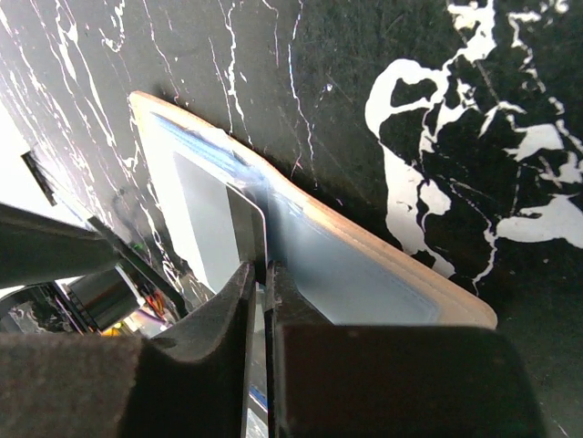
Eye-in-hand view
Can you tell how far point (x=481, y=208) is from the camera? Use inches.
I'd estimate 3.3 in.
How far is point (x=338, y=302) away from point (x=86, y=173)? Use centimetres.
Straight line: 30.2 cm.
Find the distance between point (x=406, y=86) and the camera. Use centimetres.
Close to 8.1 cm.
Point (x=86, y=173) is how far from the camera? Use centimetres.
Looks like 34.9 cm.
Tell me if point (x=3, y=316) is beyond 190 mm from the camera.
Yes
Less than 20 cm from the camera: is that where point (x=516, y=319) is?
Yes
